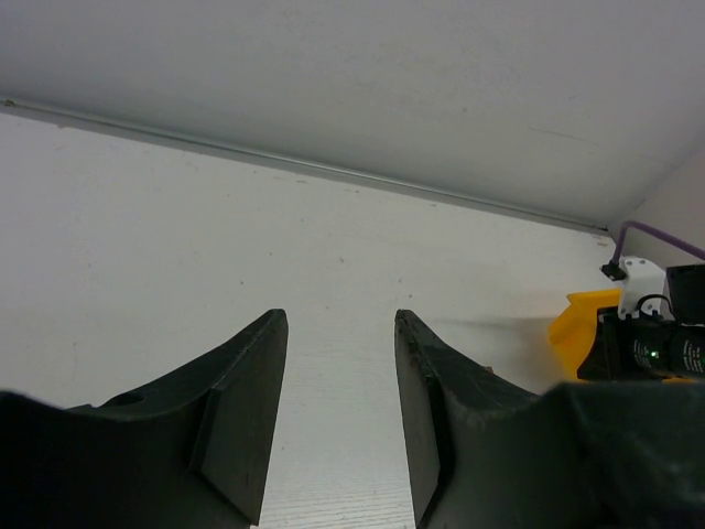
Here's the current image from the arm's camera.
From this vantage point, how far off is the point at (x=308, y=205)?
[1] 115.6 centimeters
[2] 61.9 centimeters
[2] 61.9 centimeters
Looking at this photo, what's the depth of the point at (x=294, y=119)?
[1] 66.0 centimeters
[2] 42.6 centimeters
[1] 66.0 centimeters
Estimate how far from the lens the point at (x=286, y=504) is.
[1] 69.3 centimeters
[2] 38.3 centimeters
[2] 38.3 centimeters
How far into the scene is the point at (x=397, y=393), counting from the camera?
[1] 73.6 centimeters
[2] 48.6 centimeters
[2] 48.6 centimeters
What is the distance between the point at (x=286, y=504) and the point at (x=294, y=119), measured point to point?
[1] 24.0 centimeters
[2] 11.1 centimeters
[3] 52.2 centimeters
[3] 52.2 centimeters
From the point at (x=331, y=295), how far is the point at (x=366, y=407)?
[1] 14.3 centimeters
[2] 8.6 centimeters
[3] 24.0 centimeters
[1] 14.3 centimeters
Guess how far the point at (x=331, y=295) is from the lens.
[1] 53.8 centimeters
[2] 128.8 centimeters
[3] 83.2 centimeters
[1] 53.8 centimeters
